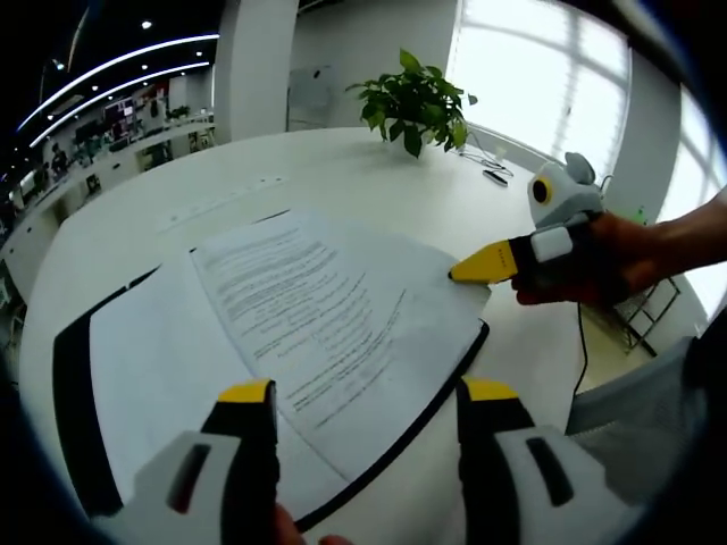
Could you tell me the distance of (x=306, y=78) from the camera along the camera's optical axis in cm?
236.9

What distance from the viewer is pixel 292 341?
182mm

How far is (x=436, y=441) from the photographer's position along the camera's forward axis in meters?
0.140

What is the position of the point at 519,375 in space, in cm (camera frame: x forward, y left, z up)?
(18.5, -15.1, -10.1)

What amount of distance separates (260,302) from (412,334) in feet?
0.463

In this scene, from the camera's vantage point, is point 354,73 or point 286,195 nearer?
point 286,195

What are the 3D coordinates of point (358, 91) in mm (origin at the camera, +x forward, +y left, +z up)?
(2163, 94, 2073)

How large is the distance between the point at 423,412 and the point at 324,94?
10.852ft

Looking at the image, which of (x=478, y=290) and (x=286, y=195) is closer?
(x=478, y=290)

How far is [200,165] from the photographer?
542mm

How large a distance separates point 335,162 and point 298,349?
0.538 meters

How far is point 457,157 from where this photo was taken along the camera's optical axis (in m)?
0.932

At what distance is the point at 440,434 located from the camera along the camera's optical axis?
0.145m

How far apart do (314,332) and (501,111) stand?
2.406 metres

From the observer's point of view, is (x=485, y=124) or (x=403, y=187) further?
(x=485, y=124)

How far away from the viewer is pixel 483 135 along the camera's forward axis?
1.757m

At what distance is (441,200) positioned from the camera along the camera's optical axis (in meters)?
0.471

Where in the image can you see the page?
(341,329)
